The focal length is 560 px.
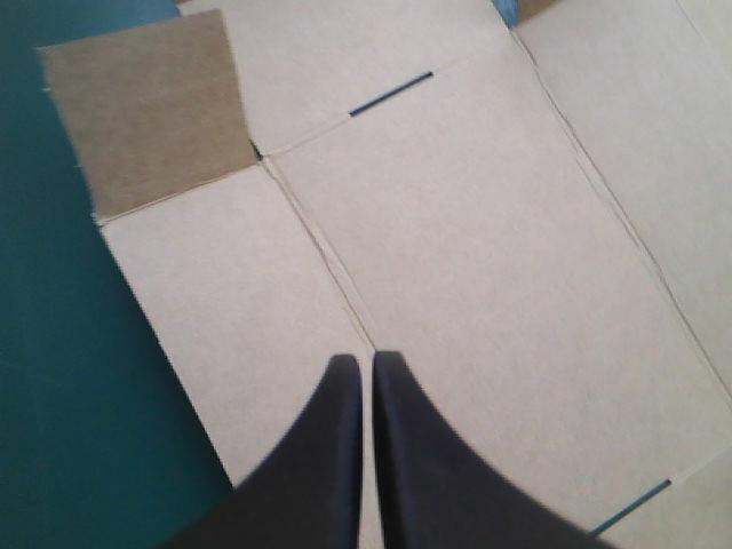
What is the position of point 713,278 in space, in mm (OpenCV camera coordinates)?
(221, 20, 359)

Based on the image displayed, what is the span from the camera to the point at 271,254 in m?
0.332

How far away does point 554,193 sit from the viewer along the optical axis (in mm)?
357

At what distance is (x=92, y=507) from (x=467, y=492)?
11.68 inches

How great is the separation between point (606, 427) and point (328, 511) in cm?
32.0

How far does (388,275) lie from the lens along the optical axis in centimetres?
33.8

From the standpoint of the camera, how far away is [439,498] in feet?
0.222

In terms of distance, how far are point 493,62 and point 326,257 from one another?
0.168 meters

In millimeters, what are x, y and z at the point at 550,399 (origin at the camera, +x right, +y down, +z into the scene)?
(112, 91, 336)

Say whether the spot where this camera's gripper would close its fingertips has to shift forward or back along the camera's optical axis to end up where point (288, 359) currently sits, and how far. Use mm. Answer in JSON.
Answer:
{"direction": "forward", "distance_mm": 203}

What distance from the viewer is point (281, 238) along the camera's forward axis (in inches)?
13.17

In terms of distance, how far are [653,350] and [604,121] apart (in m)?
0.147

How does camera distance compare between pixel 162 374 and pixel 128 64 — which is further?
pixel 162 374

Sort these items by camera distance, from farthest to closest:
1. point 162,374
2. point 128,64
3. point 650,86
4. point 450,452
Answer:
point 650,86 > point 162,374 > point 128,64 > point 450,452

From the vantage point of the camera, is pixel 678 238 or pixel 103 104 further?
pixel 678 238

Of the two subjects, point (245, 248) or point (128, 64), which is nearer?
point (128, 64)

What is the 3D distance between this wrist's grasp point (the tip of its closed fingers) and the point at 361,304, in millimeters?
213

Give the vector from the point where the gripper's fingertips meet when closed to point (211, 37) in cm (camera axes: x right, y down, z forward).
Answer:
(-7.3, -13.1, 14.9)

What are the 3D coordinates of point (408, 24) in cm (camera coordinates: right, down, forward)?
(3.0, -14.3, 36.6)

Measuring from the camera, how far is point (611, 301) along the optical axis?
350mm

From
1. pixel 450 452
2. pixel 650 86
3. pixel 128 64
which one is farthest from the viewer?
pixel 650 86

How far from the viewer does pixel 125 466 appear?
304mm

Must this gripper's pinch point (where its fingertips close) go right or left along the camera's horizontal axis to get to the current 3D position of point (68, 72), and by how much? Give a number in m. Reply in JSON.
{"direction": "left", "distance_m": 0.125}

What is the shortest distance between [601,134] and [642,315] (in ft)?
0.385

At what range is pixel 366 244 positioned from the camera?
1.114 ft

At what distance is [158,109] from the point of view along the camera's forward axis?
277mm
